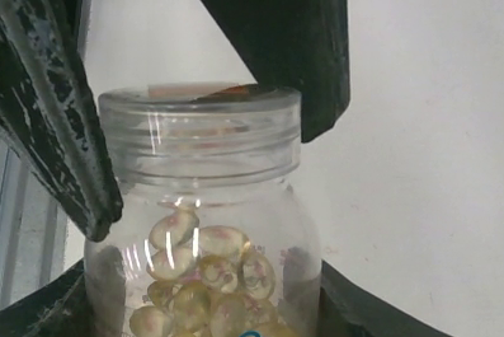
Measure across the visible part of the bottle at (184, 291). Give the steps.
Actual span ≈ 4.8 cm
Edges: (88, 291), (319, 291)
Span in the image = 319 - 88 = 231 px
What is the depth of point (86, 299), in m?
0.106
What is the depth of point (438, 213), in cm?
37.2
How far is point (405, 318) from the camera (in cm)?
8.9
